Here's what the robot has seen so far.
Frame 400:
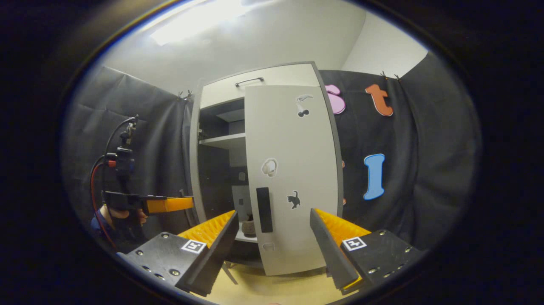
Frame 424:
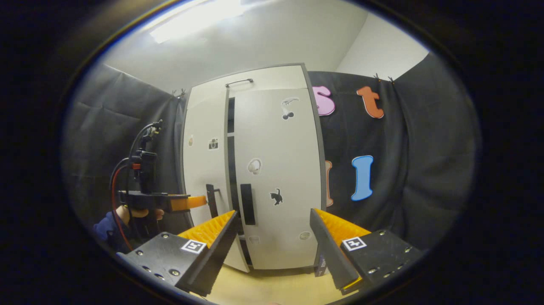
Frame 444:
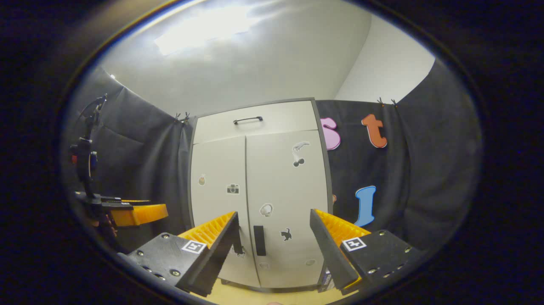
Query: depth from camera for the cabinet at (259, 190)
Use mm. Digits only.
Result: 420
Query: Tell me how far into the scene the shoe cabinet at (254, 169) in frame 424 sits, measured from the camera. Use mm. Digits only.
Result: 406
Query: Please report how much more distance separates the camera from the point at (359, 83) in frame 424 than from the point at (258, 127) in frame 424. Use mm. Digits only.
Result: 246
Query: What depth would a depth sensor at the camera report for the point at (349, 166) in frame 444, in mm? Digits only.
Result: 683
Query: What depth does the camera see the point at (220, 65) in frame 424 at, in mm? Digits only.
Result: 1646
